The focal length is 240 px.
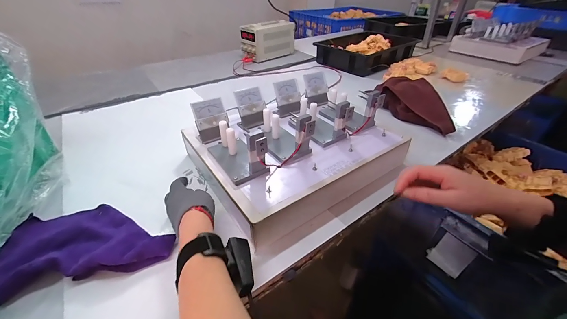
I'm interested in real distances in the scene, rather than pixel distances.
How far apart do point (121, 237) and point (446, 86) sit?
1.21 meters

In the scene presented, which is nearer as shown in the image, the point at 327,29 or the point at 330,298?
the point at 330,298

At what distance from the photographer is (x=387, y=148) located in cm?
49.5

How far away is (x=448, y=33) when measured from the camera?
171.1 cm

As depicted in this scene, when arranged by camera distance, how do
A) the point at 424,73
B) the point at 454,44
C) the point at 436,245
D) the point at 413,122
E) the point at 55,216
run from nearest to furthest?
1. the point at 55,216
2. the point at 436,245
3. the point at 413,122
4. the point at 424,73
5. the point at 454,44

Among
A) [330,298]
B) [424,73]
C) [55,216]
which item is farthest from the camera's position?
[424,73]

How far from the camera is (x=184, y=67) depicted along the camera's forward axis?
1.40 metres

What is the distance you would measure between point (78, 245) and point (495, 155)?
42.47 inches

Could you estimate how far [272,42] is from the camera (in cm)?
118.7

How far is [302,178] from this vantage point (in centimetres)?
42.2

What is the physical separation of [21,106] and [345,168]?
578 millimetres

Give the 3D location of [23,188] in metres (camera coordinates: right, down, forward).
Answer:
(-0.453, 0.051, 0.426)

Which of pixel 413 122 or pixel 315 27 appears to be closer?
pixel 413 122

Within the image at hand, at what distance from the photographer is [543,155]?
755mm

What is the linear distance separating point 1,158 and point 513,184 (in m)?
1.08

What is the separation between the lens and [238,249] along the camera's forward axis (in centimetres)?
32.5

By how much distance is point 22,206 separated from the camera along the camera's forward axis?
1.380 ft

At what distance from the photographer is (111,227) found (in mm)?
405

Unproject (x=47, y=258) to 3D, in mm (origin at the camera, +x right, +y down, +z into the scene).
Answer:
(-319, 135, 331)

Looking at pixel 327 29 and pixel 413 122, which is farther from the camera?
pixel 327 29

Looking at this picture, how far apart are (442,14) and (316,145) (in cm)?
236.4

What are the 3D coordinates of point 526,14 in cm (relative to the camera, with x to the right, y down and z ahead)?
(146.6, -87.1, 147.5)

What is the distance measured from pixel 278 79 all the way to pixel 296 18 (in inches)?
51.75
